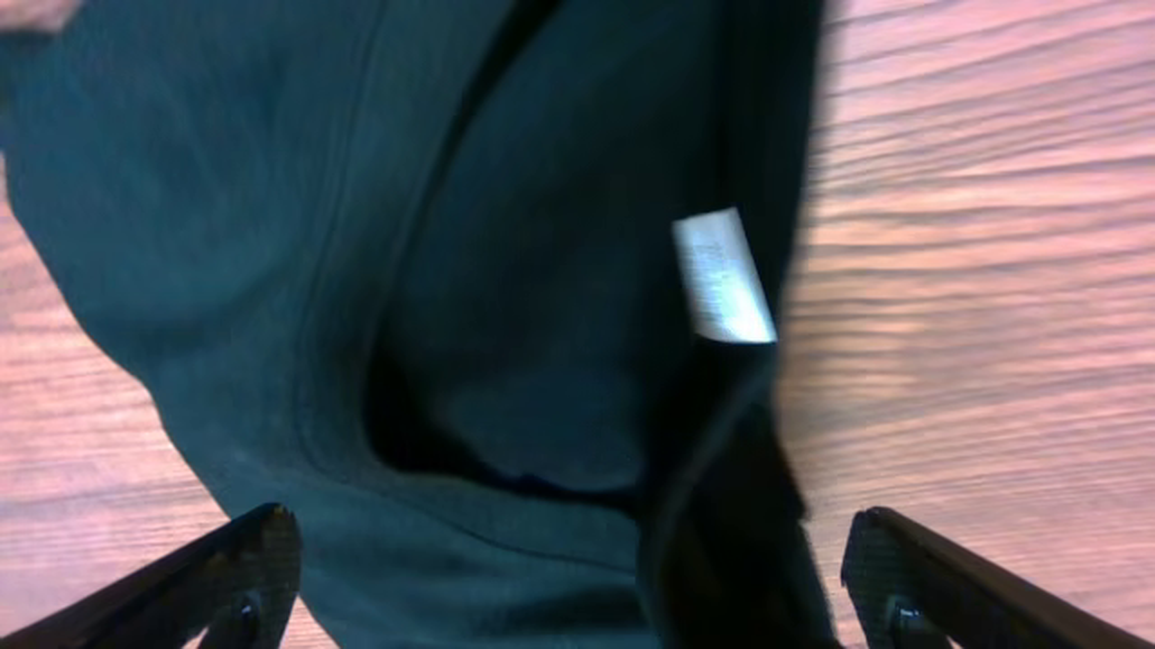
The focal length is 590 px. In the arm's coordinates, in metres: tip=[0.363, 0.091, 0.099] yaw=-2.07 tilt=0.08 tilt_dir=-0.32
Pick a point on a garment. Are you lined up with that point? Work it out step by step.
Garment: at (354, 191)
Spot straight below the gripper: (578, 324)
Offset right in the image ~ -0.067 m
Offset up in the image ~ 0.042 m
Image right, in the arm's axes = (cos(yaw), sin(yaw)) = (cos(-2.07), sin(-2.07)) = (-0.479, -0.878)
Image up, in the arm's axes = (-sin(yaw), cos(yaw)) = (0.878, -0.479)
Move = offset right * image right + offset up * image up = -0.067 * (-0.479, -0.878) + 0.042 * (0.878, -0.479) = (0.069, 0.039) m
Target = tip + move = (0.363, 0.091) + (0.069, 0.039) = (0.432, 0.130) m
Distance to move = sqrt(0.069**2 + 0.039**2) = 0.079 m
Lined up (within 0.02 m)? 0.079 >= 0.02, so no
